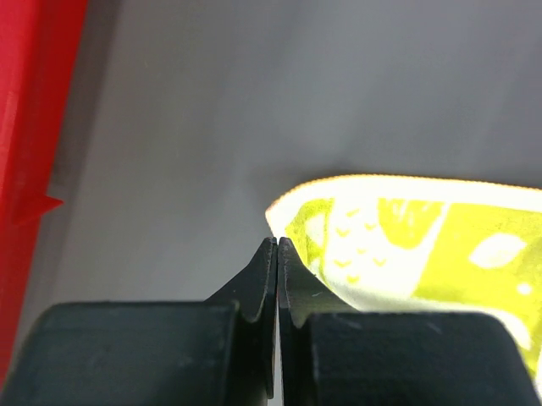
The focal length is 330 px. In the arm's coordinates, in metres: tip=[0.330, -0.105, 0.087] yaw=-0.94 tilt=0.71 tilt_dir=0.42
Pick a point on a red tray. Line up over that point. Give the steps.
Red tray: at (40, 30)
Going straight down, the gripper lands at: (260, 214)
Error right in the image ≈ -0.088 m
Error up in the image ≈ 0.088 m
Image right, in the arm's axes = (cos(yaw), sin(yaw)) = (cos(-0.94), sin(-0.94)) = (0.590, -0.808)
Image up, in the arm's axes = (-sin(yaw), cos(yaw)) = (0.808, 0.590)
Move = error right × image right + error up × image up = -0.088 × (0.590, -0.808) + 0.088 × (0.808, 0.590) = (0.019, 0.123) m
New position = tip + move = (0.330, -0.105) + (0.019, 0.123) = (0.349, 0.018) m
Distance to move = √(0.019² + 0.123²) = 0.124 m
Lined up to begin with (within 0.02 m)? 0.124 ≥ 0.02, so no
